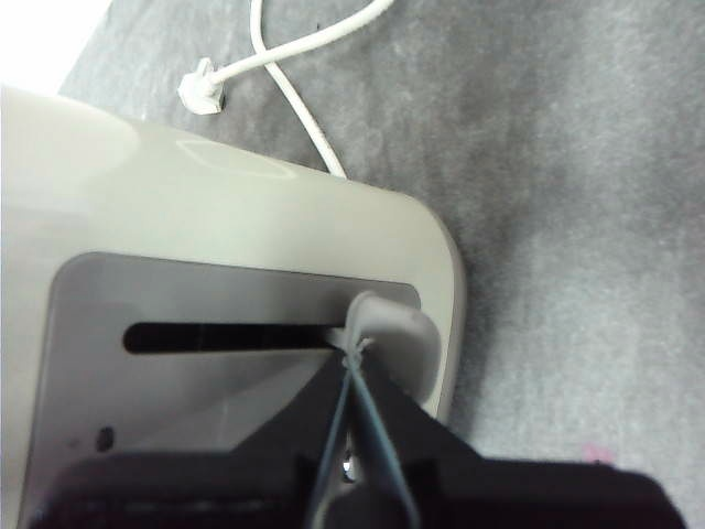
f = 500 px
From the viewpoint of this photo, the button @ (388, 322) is one hundred thirty-seven millimetres away.
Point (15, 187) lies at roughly ninety-two millimetres from the camera.
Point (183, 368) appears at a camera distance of one hundred twelve millimetres.
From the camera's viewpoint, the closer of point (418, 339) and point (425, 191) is point (418, 339).
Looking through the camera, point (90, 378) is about one hundred millimetres away.
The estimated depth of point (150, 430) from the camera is one hundred nine millimetres.
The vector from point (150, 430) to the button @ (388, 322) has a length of sixty-four millimetres.
